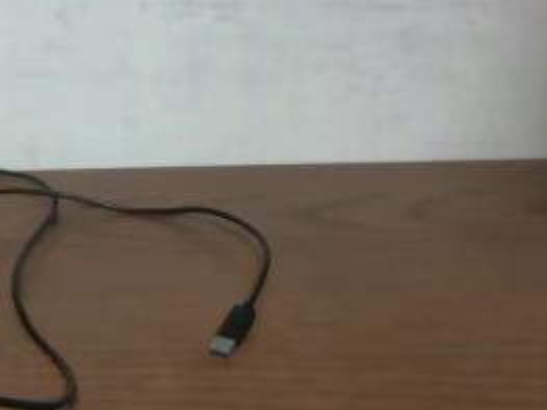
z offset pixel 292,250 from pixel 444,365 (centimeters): 10
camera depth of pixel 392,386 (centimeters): 38
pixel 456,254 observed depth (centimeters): 52
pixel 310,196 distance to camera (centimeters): 58
